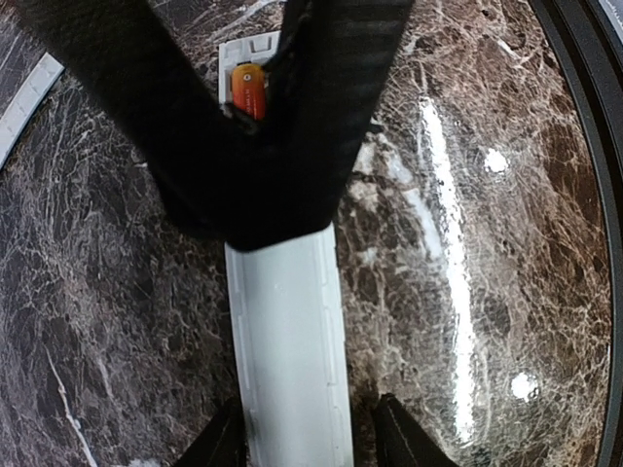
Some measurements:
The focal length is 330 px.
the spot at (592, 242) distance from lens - 0.09 m
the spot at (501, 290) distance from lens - 0.10 m
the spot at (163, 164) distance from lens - 0.03 m
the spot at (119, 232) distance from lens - 0.12 m
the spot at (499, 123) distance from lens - 0.10 m
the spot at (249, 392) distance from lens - 0.08 m
